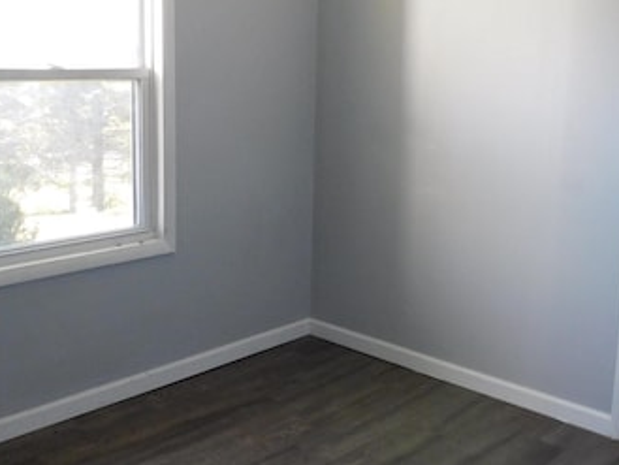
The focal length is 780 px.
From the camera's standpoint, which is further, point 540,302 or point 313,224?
point 313,224

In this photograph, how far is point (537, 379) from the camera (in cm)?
336

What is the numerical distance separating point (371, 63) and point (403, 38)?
0.20m

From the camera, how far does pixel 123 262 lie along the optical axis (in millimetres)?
3174

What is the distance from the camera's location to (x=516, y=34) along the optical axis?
3.20 meters

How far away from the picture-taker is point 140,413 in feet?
10.4

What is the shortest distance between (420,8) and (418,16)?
33mm

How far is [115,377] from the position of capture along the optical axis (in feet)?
10.6

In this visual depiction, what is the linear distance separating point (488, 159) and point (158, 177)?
1.39 m

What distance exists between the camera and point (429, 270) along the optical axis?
3.64m

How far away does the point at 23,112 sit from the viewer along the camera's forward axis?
2.80 m

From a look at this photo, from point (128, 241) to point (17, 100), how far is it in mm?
757

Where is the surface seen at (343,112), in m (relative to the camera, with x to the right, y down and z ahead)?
(0.16, -0.59, 3.82)

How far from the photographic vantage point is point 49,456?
2806 mm

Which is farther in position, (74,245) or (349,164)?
(349,164)

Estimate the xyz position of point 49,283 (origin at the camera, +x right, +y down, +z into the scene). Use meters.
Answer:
(-0.99, 0.19, 2.94)

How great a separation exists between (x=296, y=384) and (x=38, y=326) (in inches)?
46.3

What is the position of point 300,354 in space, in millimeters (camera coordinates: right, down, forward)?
(-52, 594, 3876)

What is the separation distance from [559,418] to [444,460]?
0.63m

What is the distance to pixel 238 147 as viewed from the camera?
3.57m
